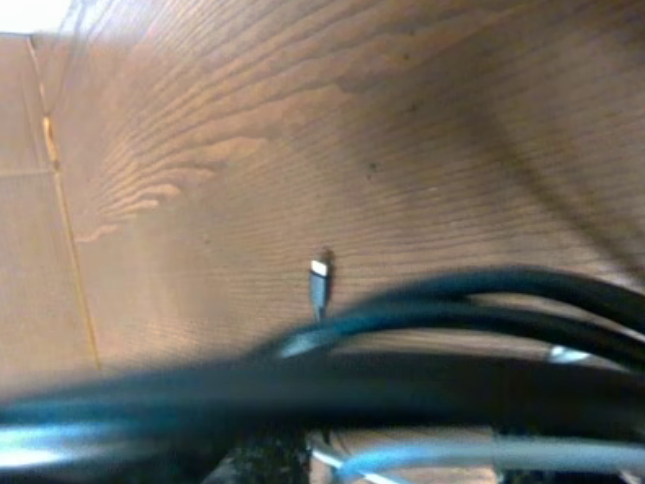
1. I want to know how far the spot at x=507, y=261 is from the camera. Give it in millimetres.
Approx. 192 mm.
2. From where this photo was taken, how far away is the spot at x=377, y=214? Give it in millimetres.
Approx. 251 mm.
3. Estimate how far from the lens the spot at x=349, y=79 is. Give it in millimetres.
Approx. 251 mm.
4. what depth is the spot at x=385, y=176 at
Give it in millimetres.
Approx. 241 mm.
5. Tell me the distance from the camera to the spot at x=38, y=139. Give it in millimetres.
Approx. 881 mm.
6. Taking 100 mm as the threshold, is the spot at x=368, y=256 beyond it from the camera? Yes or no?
Yes.
